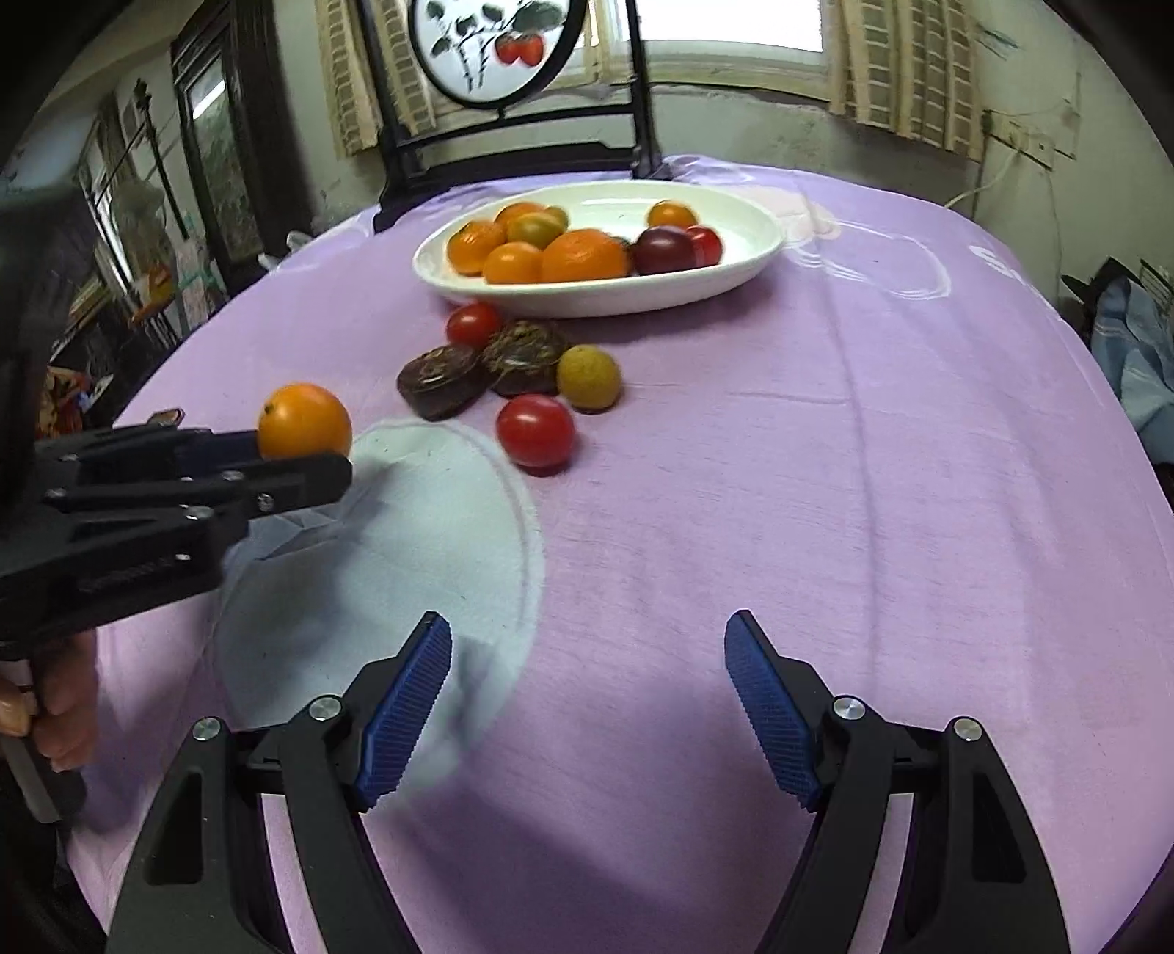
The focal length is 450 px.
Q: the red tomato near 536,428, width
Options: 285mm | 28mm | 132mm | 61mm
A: 28mm
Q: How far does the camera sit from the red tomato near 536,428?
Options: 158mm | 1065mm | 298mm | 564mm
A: 158mm
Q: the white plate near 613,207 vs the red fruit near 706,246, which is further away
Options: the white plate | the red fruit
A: the white plate
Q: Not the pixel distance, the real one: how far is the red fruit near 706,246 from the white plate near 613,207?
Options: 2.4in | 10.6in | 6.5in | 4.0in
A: 6.5in
